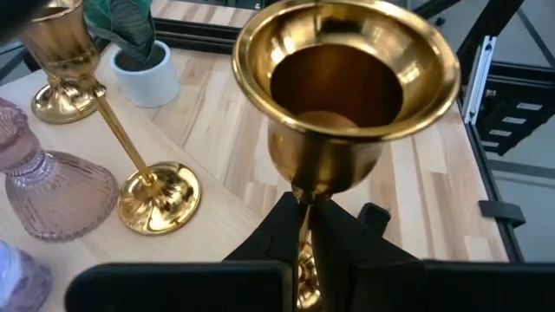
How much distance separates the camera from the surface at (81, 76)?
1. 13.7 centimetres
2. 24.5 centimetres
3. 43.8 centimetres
1
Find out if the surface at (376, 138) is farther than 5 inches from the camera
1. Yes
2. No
2
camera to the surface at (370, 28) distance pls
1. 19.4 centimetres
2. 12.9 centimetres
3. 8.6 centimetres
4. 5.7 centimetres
3
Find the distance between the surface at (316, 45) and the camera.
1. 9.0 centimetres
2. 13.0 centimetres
1
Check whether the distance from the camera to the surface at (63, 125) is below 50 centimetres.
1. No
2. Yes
2
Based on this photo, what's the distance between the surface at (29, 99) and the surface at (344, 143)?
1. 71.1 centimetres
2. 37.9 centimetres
2
